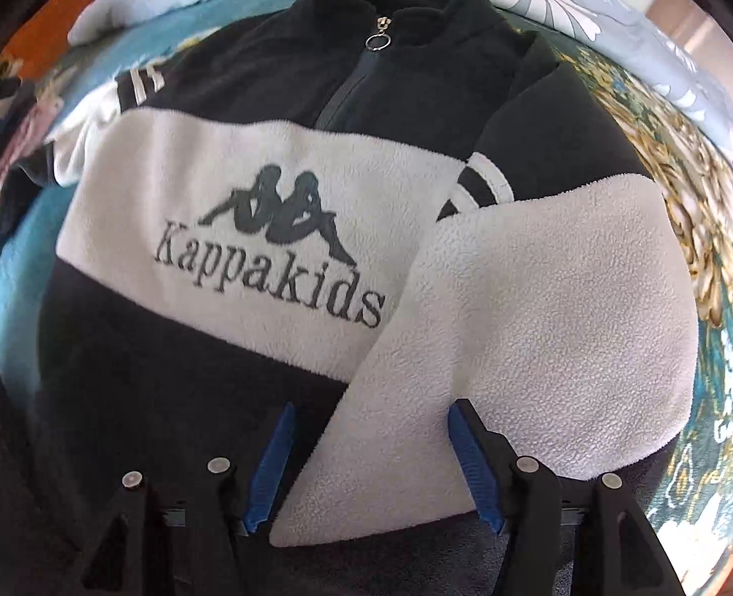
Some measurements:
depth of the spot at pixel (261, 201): 0.165 m
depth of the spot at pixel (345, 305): 0.151 m
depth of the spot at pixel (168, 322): 0.153 m
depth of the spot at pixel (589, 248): 0.111 m
